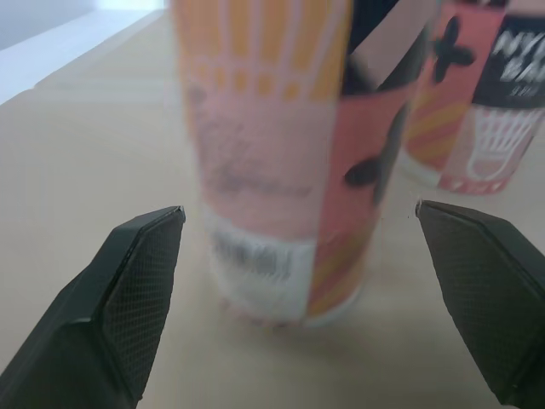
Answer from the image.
Operator: What's the camera depth reading for point [127, 395]? Tell me briefly.
Robot: Along the camera's viewing axis, point [127, 395] is 6 cm out.
Operator: Distance from point [283, 276] to point [127, 395]? Use a full sentence.
Robot: Taking depth into account, point [127, 395] and point [283, 276] are 5 cm apart.
Operator: When you look at this photo, can you tell me which of the two, point [445, 167] or point [39, 84], is positioned farther away from the camera that took it? Use a full sentence.
Robot: In terms of distance to the camera, between point [445, 167] and point [39, 84] the larger belongs to point [39, 84].
